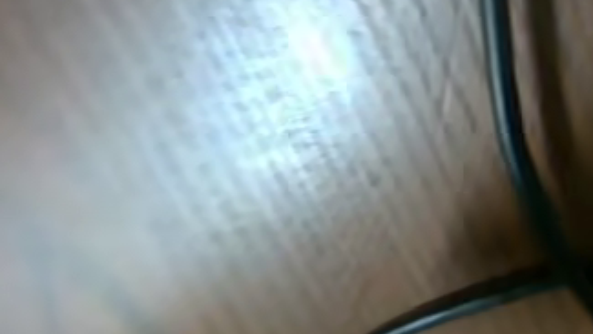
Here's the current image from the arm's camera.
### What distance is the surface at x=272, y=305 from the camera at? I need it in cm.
~15.3 centimetres.

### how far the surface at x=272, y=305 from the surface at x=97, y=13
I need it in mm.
~79 millimetres.

